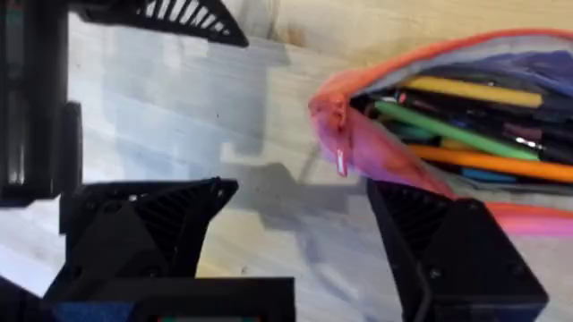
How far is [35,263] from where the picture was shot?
0.40 meters

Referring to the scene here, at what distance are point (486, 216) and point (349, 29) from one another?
208 millimetres

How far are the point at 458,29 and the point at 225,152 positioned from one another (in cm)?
23.2

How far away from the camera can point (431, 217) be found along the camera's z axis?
0.464 ft

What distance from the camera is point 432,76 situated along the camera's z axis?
22.7 cm

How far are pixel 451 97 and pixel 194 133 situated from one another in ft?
0.77

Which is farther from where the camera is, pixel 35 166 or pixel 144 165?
pixel 144 165

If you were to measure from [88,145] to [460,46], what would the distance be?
0.38 m

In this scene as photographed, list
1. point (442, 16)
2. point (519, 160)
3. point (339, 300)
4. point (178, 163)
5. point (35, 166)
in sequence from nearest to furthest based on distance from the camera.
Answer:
point (35, 166) < point (519, 160) < point (442, 16) < point (339, 300) < point (178, 163)

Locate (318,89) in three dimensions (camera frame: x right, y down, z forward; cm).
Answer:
(2.5, -6.1, 29.8)

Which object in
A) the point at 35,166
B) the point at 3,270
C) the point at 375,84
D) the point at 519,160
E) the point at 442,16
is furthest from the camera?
the point at 3,270

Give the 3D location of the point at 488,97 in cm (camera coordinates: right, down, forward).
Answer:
(13.4, -4.0, 22.2)

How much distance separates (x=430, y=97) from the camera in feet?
0.75

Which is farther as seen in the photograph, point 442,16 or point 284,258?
point 284,258

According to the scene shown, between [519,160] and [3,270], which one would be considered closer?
[519,160]

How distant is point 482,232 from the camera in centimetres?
12.5

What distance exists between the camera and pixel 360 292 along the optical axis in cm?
29.7

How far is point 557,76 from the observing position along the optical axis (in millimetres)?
200

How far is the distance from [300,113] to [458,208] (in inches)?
7.35

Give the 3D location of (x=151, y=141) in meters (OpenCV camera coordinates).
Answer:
(-0.147, -0.016, 0.348)

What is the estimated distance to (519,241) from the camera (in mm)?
261

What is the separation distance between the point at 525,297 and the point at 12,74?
0.21 m

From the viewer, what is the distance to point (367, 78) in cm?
19.6
